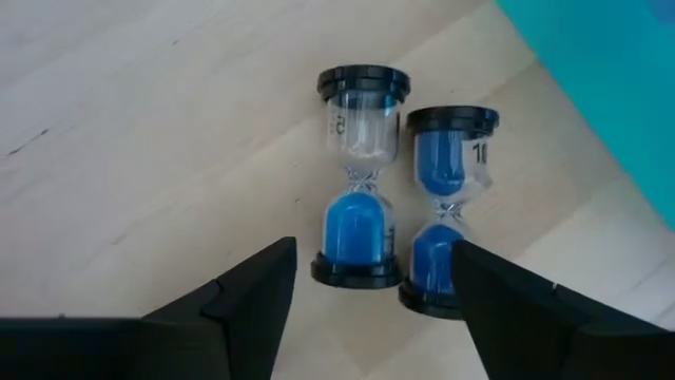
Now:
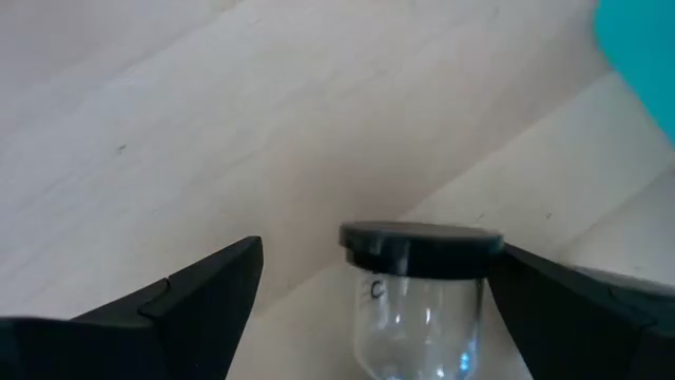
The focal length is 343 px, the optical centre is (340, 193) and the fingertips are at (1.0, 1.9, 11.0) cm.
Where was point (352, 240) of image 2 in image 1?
[326, 78]
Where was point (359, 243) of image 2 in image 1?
[330, 75]
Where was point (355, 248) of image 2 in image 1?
[327, 82]
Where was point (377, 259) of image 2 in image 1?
[336, 81]
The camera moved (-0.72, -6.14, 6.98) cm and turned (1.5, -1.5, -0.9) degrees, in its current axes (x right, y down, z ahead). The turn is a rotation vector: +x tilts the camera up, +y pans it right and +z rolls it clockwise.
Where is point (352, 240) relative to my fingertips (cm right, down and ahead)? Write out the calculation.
In image 1: (326, 78)
Lens distortion: small
Without the rotation = (326, 78) rotated by (-1.5, 1.5, 0.9) degrees = (337, 88)
Disparity in y = 88 - 240 = -152 px
Pixels from centre = 88 - 193 = -105 px
Depth = (focal length * move down - pixels from centre * move ahead) / disparity = (343 * (-6.14) - (-105) * 6.98) / (-152) = (-2106.02 - (-732.9)) / (-152) = -1373.12 / (-152) = 9.0 cm
Right of the camera = (x - centre x) * depth / focal length = (352 - 340) * 9.0 / 343 = 0.3 cm
Down from the camera = (y - centre y) * depth / focal length = (240 - 193) * 9.0 / 343 = 1.2 cm
Offset = (right, down, depth) - fingertips = (0.3, 1.2, 9.0) - (1.0, 1.9, 11.0) = (-0.7, -0.7, -2.0) cm
Would the fingertips close on that exact spot? maybe
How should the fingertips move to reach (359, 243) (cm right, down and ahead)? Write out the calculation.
In image 1: (330, 75)
Lens distortion: small
Without the rotation = (330, 75) rotated by (-1.5, 1.5, 0.9) degrees = (341, 85)
Disparity in y = 85 - 243 = -158 px
Pixels from centre = 85 - 193 = -108 px
Depth = (focal length * move down - pixels from centre * move ahead) / disparity = (343 * (-6.14) - (-108) * 6.98) / (-158) = (-2106.02 - (-753.84)) / (-158) = -1352.18 / (-158) = 8.6 cm
Right of the camera = (x - centre x) * depth / focal length = (359 - 340) * 8.6 / 343 = 0.5 cm
Down from the camera = (y - centre y) * depth / focal length = (243 - 193) * 8.6 / 343 = 1.3 cm
Offset = (right, down, depth) - fingertips = (0.5, 1.3, 8.6) - (1.0, 1.9, 11.0) = (-0.5, -0.6, -2.4) cm
Would the fingertips close on that exact spot? maybe
